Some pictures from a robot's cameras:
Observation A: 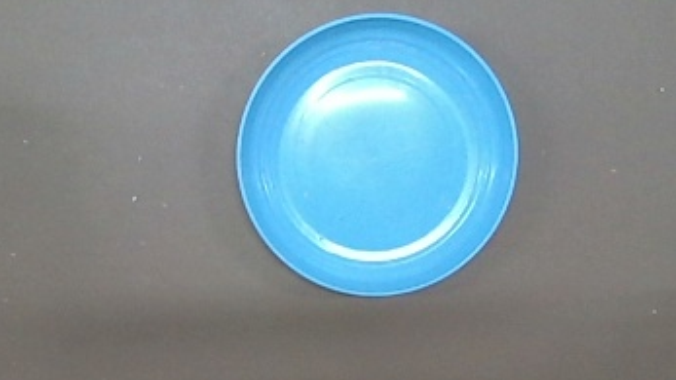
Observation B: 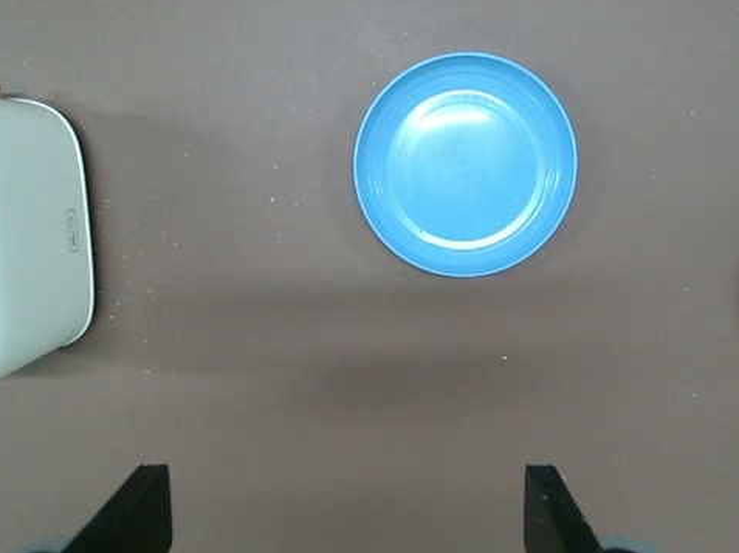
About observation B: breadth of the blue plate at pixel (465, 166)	202 mm
